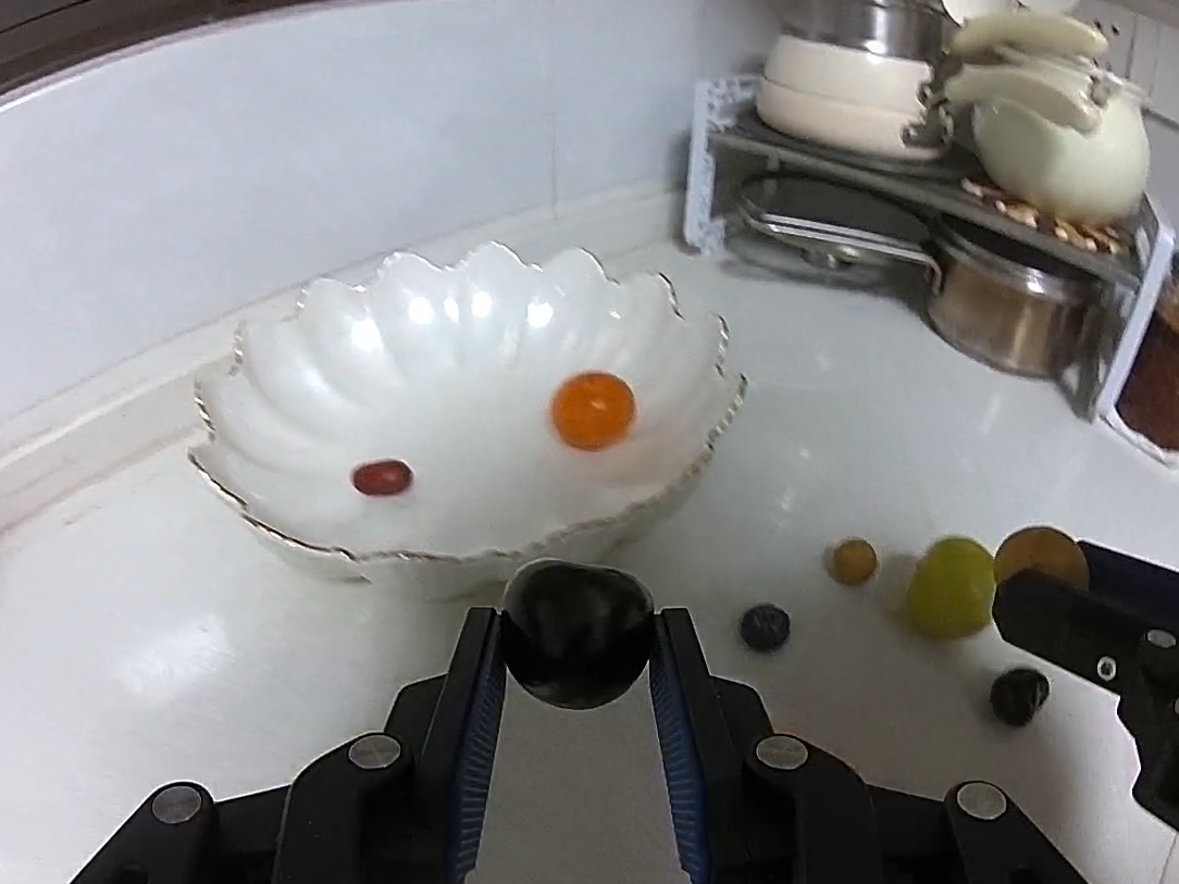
[request] Determine the vector, in centimetres, from the camera's origin to the dark plum, with components along x right, y down, z forward.
[reply] (0.0, 3.0, 11.0)
[request] Compute the position of the blueberry relative to the camera in centimetres. Axis convention: x right, y down, z forward.
[reply] (8.1, 7.3, 27.3)
